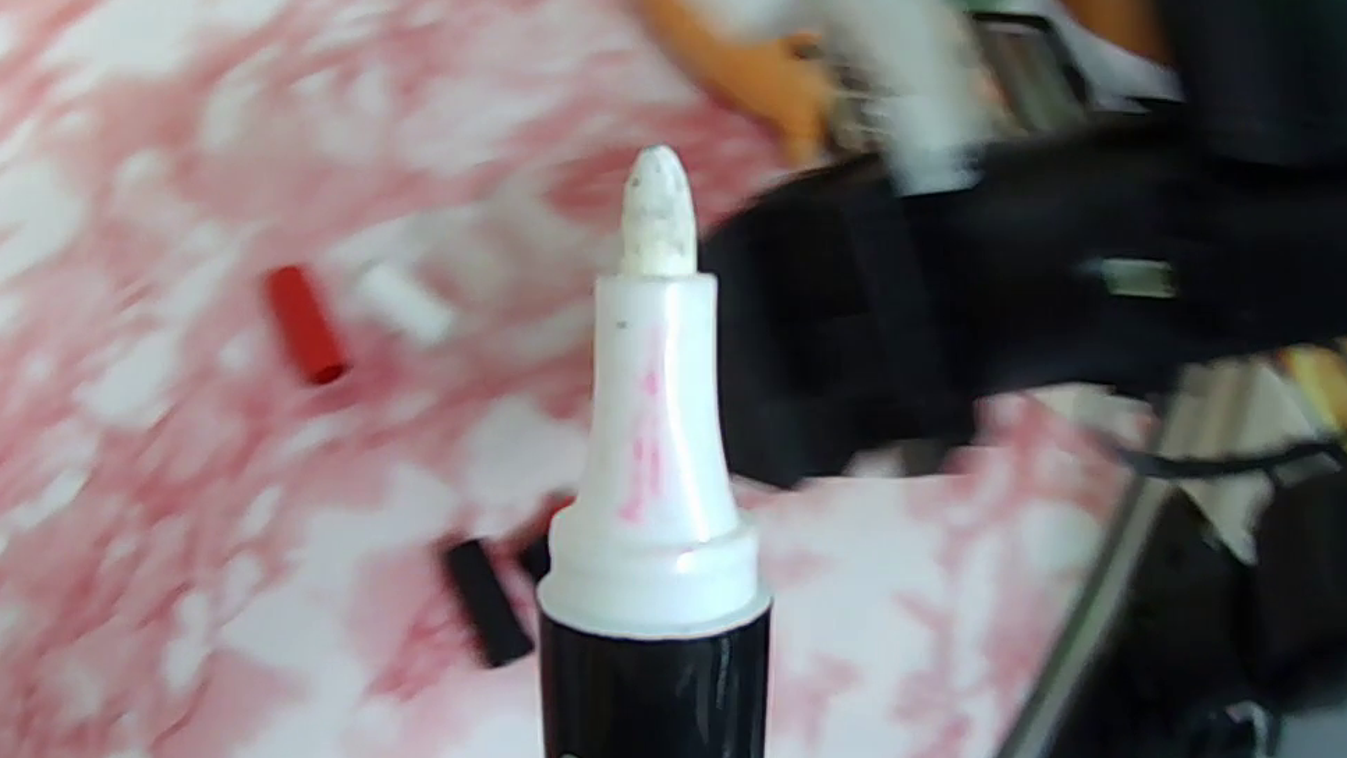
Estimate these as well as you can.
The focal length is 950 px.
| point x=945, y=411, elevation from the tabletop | 0.145 m |
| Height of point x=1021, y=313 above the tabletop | 0.164 m |
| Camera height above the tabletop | 0.272 m |
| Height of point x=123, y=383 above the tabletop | 0.000 m |
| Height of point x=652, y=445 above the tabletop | 0.225 m |
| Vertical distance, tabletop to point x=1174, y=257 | 0.195 m |
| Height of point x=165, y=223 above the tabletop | 0.000 m |
